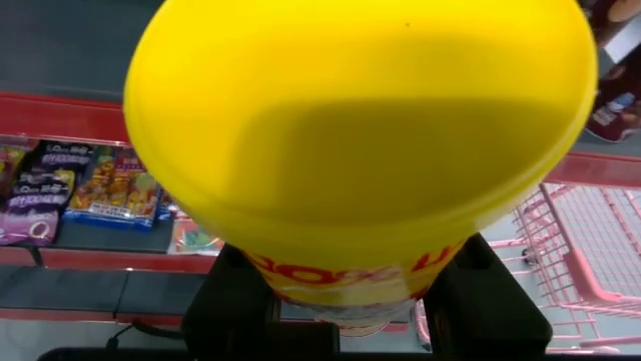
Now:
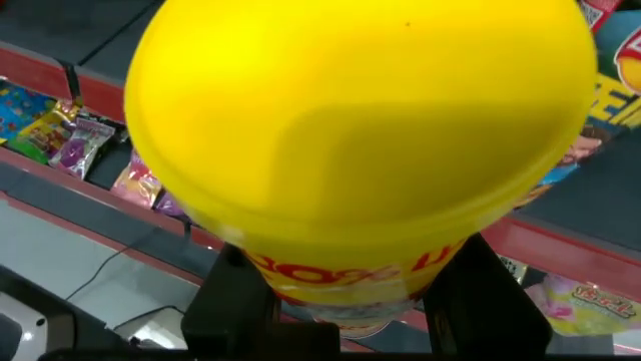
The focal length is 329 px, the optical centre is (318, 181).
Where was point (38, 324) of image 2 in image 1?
out of view
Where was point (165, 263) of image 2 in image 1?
[38, 308]
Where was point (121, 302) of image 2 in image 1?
out of view
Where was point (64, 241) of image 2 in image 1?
out of view
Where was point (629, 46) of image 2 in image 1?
out of view
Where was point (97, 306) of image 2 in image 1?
out of view
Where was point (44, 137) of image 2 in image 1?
out of view
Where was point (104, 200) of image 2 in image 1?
out of view
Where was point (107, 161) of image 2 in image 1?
out of view
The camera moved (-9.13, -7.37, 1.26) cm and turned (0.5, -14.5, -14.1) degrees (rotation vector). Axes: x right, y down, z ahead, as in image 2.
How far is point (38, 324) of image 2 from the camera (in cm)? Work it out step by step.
Match in image 1: out of view, so can't triangulate
Depth: about 32.7 cm
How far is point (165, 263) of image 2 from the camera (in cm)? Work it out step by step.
Match in image 1: (38, 308)
Lens distortion: small
With the camera's turn undone = (38, 308) rotated by (-0.5, 14.5, 14.1) degrees = (139, 239)
Shift in x = 139 - 165 = -26 px
Pixels from centre = 139 - 318 = -179 px
Depth = (focal length * move right - pixels from centre * move ahead) / shift = (329 * (-9.13) - (-179) * 1.26) / (-26) = (-3003.77 - (-225.54)) / (-26) = -2778.23 / (-26) = 106.9 cm
